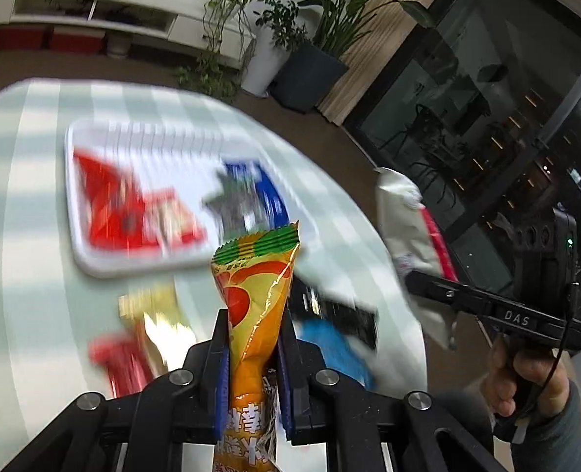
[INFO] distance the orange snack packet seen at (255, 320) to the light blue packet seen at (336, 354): 23 cm
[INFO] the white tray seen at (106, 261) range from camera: 22 cm
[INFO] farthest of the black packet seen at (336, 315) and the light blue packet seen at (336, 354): the black packet
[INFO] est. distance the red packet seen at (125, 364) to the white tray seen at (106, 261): 9 cm
